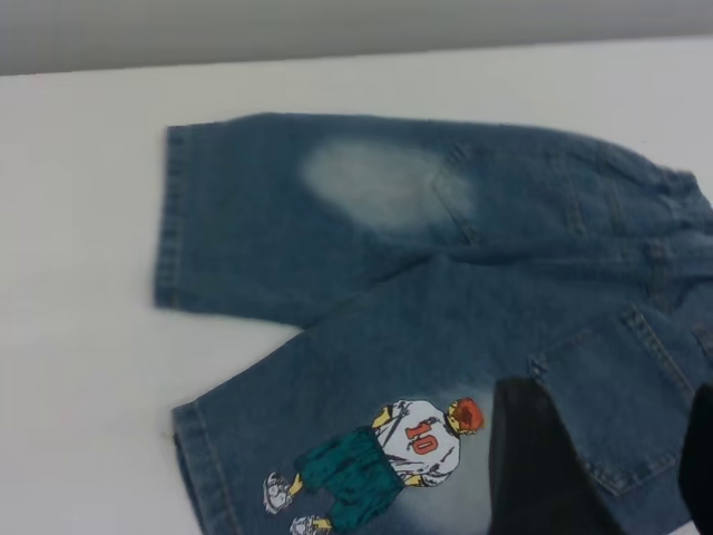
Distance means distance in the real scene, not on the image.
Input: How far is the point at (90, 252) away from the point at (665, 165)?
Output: ~56.2 centimeters.
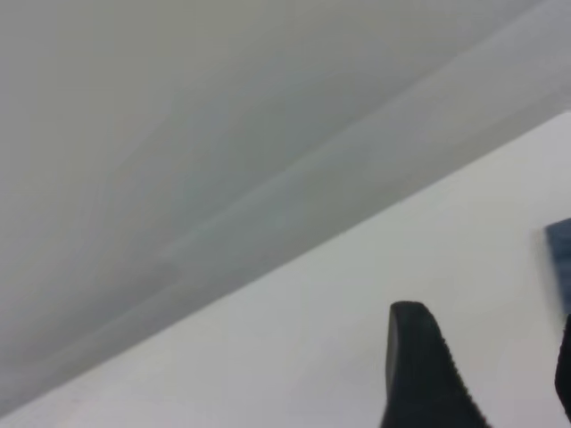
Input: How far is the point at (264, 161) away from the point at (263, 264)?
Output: ~7.3 centimeters.
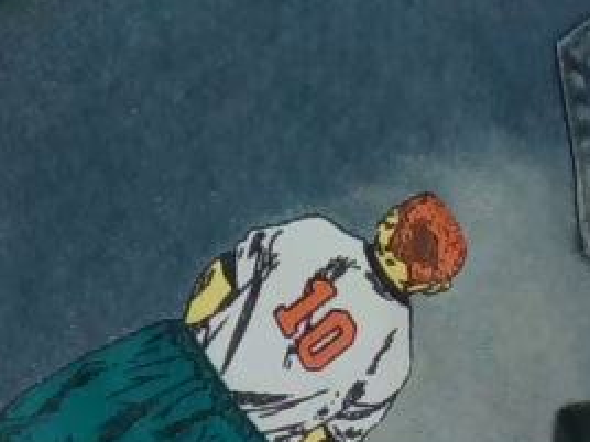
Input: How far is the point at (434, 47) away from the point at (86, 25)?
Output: ~10.3 centimeters.
